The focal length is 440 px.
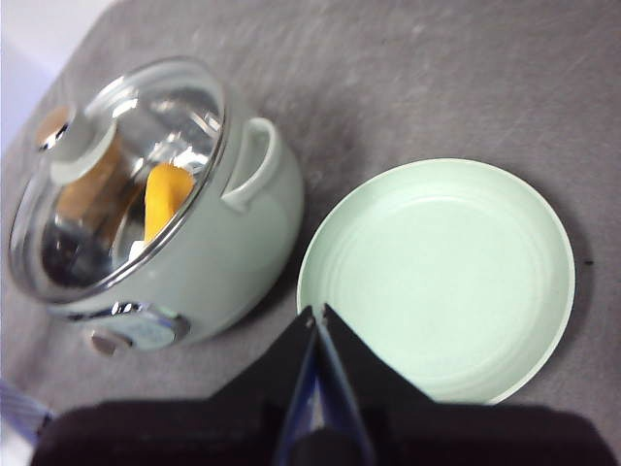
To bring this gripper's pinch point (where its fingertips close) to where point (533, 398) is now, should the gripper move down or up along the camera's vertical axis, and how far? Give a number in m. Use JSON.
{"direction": "down", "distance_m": 0.078}

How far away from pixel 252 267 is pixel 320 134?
0.618 feet

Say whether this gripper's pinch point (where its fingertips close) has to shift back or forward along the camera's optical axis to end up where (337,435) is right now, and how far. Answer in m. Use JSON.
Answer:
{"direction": "back", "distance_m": 0.062}

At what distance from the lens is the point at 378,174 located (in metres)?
0.409

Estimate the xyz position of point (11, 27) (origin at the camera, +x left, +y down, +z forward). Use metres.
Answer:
(0.654, -0.435, 0.925)

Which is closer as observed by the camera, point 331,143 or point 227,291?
point 227,291

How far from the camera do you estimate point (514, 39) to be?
40.7 centimetres

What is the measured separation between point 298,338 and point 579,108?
0.341m

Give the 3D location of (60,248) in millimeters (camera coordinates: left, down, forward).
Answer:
(237, 15, 405)

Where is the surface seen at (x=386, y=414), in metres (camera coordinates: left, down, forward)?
(-0.009, 0.025, 0.061)

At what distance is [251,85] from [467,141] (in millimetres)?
310

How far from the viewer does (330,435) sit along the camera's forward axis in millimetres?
71

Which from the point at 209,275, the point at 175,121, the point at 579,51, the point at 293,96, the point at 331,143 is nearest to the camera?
the point at 209,275

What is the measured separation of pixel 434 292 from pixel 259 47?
0.445 metres

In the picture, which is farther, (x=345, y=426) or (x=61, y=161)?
(x=61, y=161)

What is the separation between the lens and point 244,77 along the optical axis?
592 millimetres

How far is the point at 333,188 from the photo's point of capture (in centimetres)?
42.7

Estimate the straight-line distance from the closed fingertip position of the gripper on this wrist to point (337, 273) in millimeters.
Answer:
239

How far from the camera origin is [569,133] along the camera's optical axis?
34.0cm

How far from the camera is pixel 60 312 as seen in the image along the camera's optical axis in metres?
0.321

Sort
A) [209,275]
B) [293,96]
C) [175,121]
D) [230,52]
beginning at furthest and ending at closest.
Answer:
[230,52]
[293,96]
[175,121]
[209,275]

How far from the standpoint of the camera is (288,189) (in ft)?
1.217

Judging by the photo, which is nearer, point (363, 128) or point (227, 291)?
point (227, 291)

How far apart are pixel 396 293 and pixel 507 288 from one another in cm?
8.0

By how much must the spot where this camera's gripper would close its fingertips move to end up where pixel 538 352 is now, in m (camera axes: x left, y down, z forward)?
(-0.134, 0.048, 0.134)

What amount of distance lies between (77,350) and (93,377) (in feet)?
0.165

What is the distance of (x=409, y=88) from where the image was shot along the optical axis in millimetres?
441
